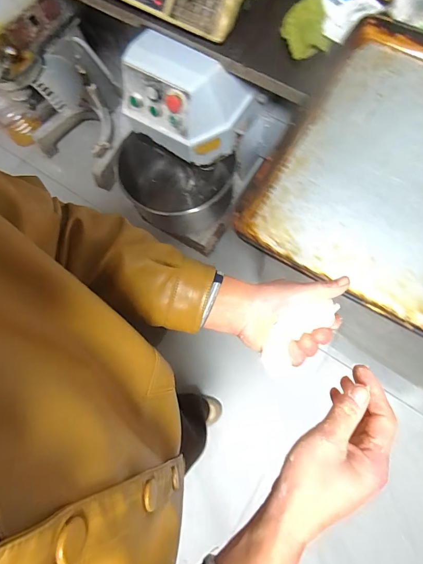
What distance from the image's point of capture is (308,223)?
602mm

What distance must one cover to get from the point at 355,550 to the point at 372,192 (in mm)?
1353

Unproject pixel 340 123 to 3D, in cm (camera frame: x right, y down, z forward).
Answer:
(26.6, -32.8, 64.9)

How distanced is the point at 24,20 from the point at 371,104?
1006 mm

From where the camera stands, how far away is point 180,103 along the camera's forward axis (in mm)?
770

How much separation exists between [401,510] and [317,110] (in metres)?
1.423

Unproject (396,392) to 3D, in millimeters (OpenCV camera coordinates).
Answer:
(731, 421, 1347)

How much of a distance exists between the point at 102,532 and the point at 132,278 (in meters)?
0.198

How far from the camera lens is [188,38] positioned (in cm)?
75.3

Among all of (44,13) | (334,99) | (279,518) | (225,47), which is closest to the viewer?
(279,518)

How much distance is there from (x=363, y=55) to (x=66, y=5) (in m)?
0.931

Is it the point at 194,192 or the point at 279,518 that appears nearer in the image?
the point at 279,518

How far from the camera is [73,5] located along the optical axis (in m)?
1.037

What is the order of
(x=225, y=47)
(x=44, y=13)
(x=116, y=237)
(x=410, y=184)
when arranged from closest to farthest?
(x=116, y=237) < (x=410, y=184) < (x=225, y=47) < (x=44, y=13)

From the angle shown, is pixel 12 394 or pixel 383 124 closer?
pixel 12 394

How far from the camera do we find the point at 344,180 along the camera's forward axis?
0.621 m

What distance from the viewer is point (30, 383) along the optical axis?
0.631ft

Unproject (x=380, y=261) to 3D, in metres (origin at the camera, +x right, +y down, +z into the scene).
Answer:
(0.300, -0.040, 0.580)

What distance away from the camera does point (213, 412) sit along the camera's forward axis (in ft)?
4.249

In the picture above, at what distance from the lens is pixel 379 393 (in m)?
0.296

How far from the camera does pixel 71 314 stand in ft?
0.799

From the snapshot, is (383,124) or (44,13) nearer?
(383,124)

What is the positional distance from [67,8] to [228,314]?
3.982 ft
